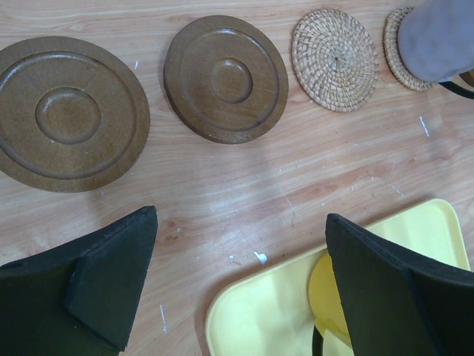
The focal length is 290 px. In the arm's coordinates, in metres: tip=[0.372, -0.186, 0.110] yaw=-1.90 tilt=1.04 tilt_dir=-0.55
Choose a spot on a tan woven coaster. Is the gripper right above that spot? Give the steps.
Tan woven coaster: at (333, 48)
Going straight down, the gripper lands at: (201, 215)
Error right in the picture ~ 0.126 m
Error up in the picture ~ 0.171 m
Picture right, in the arm's axes = (cos(yaw), sin(yaw)) = (cos(-1.90), sin(-1.90)) = (-0.323, -0.946)
Picture up, in the arm's axes = (-sin(yaw), cos(yaw)) = (0.946, -0.323)
Move = error right * picture right + error up * picture up = 0.126 * (-0.323, -0.946) + 0.171 * (0.946, -0.323) = (0.121, -0.174) m
Goal = tip + move = (0.372, -0.186) + (0.121, -0.174) = (0.493, -0.360) m
Distance to move = sqrt(0.121**2 + (-0.174)**2) = 0.212 m
Lined up (within 0.02 m)? 0.212 >= 0.02, so no
